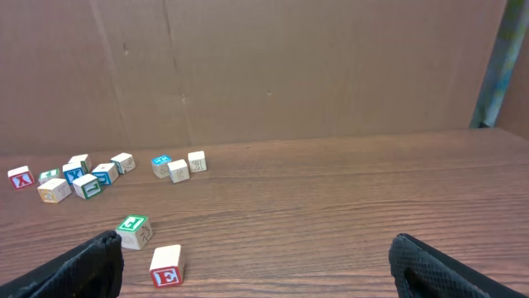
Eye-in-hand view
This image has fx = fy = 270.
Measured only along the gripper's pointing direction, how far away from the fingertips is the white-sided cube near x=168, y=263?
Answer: Approximately 13.7 centimetres
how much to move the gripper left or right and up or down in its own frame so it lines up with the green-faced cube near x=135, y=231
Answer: Left 16.1 centimetres, down 16.4 centimetres
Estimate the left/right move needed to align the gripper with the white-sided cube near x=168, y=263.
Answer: Left 10.2 centimetres
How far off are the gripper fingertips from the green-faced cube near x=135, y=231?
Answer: Approximately 29.7 centimetres
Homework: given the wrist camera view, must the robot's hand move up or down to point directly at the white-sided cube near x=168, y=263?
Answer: Down
